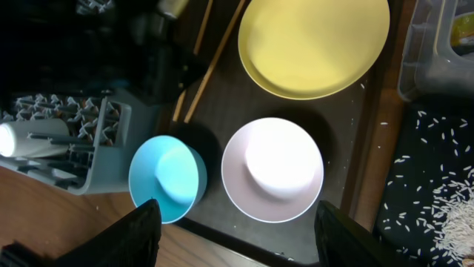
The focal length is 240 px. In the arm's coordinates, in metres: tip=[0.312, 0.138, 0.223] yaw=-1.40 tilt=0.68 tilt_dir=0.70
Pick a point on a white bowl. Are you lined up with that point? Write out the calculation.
White bowl: at (273, 170)
Where the gripper would land, going straight down: (302, 185)
Error right in the picture: about -0.037 m
Error up in the picture: about 0.017 m
Picture right, in the arm's axes = (cos(yaw), sin(yaw)) = (cos(-1.40), sin(-1.40)) = (0.170, -0.985)
Picture up, in the arm's axes = (-sin(yaw), cos(yaw)) = (0.985, 0.170)
Move = error right * picture right + error up * picture up = -0.037 * (0.170, -0.985) + 0.017 * (0.985, 0.170) = (0.010, 0.039) m
Goal = tip + move = (0.312, 0.138) + (0.010, 0.039) = (0.322, 0.177) m
Distance to move = sqrt(0.010^2 + 0.039^2) = 0.040 m
Lined up (within 0.02 m)? 0.040 >= 0.02, so no
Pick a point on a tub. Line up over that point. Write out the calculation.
Tub: at (462, 27)
Where the gripper would land, going straight down: (302, 185)
Error right in the picture: about 0.160 m
Error up in the picture: about 0.159 m
Picture right, in the arm's axes = (cos(yaw), sin(yaw)) = (cos(-1.40), sin(-1.40)) = (0.170, -0.985)
Picture up, in the arm's axes = (-sin(yaw), cos(yaw)) = (0.985, 0.170)
Move = error right * picture right + error up * picture up = 0.160 * (0.170, -0.985) + 0.159 * (0.985, 0.170) = (0.184, -0.131) m
Goal = tip + move = (0.312, 0.138) + (0.184, -0.131) = (0.496, 0.007) m
Distance to move = sqrt(0.184^2 + (-0.131)^2) = 0.226 m
Already lined up (within 0.02 m)? 0.226 >= 0.02, so no
